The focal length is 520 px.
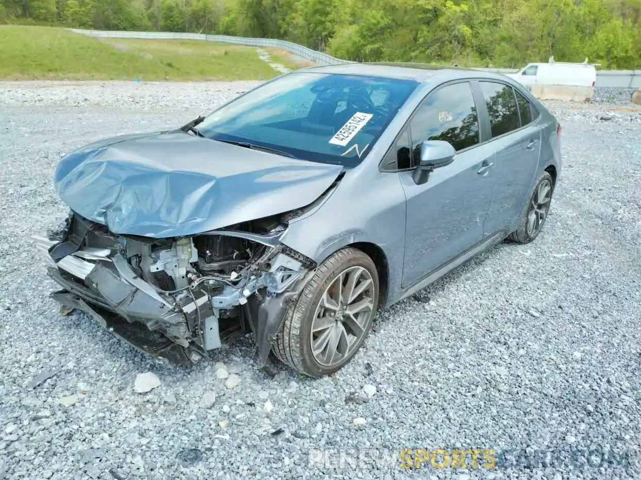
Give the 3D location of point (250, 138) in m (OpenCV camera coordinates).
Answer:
(-0.50, -0.72, 3.71)

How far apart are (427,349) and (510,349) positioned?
1.92 feet

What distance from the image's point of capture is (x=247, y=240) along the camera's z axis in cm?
297

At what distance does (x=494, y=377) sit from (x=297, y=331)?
1.35 metres

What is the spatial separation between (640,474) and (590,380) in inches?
30.6

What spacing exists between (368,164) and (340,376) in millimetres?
1337

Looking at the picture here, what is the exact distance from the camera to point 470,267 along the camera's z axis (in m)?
4.93

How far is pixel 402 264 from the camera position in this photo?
11.6 feet

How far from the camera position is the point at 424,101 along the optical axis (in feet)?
12.1

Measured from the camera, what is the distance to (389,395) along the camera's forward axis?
3.11m

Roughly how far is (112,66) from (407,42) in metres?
34.6

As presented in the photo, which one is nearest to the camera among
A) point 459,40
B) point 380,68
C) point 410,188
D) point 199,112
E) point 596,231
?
point 410,188

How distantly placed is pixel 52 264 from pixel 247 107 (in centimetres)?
188

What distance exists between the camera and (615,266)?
5036mm

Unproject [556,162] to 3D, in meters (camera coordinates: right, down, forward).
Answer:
(2.49, -0.82, 5.55)

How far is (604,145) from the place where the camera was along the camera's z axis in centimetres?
1113

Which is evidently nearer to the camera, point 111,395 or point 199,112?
point 111,395

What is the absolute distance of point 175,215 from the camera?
8.96 ft

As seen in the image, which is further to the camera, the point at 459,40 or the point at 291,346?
the point at 459,40

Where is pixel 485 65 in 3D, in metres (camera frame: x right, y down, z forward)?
(14.89, -15.82, 47.46)

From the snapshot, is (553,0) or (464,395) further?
(553,0)

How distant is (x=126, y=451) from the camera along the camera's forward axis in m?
2.60

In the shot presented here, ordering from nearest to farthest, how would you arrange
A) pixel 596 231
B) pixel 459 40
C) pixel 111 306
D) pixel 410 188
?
pixel 111 306
pixel 410 188
pixel 596 231
pixel 459 40
